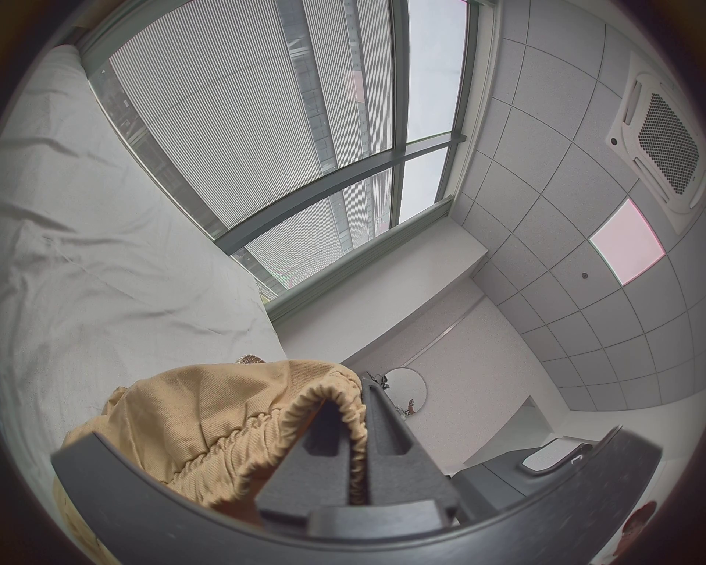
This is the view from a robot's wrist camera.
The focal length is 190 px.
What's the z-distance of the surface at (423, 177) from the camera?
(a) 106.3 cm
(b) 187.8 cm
(b) 187.8 cm
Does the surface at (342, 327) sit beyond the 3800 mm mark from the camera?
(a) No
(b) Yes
(a) No
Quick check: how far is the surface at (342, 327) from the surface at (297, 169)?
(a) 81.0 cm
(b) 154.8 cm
(b) 154.8 cm
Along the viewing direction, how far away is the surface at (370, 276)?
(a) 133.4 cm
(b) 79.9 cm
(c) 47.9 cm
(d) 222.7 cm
(d) 222.7 cm
